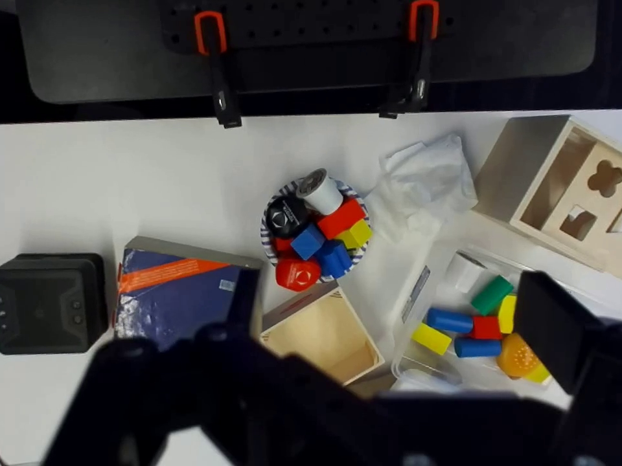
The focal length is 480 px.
- From the camera, how far is the open wooden box @ x=327, y=331? (in millimeters)
= 722
- What's the difference between how far the spot at pixel x=429, y=296 is and how far the spot at pixel x=564, y=169 is from the camera? (in millimeters)
= 105
- I want to know how far the cloth @ x=427, y=178 is from the camera. (in millimeters)
= 634
- Is the distance from the camera to the spot at pixel x=216, y=101 greater than the distance to the wooden shape box @ x=580, y=193?
= No.
- Distance of the spot at pixel x=245, y=142 from the lens? (in millimeters)
= 654
